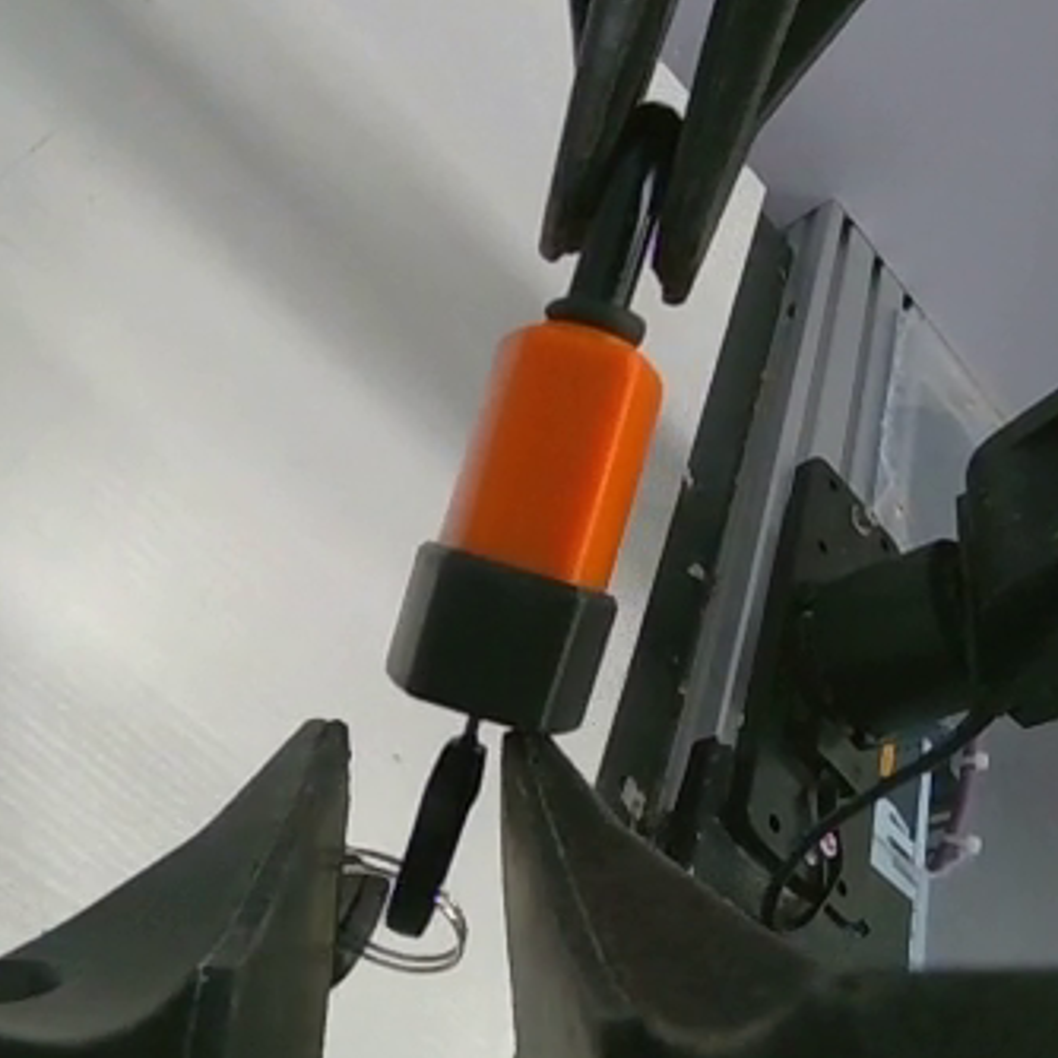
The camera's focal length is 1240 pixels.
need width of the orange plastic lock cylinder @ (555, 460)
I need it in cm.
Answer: 1.9 centimetres
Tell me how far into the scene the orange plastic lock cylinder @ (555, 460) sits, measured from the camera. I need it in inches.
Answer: 5.0 inches
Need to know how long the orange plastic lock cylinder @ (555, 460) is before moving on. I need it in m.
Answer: 0.026 metres
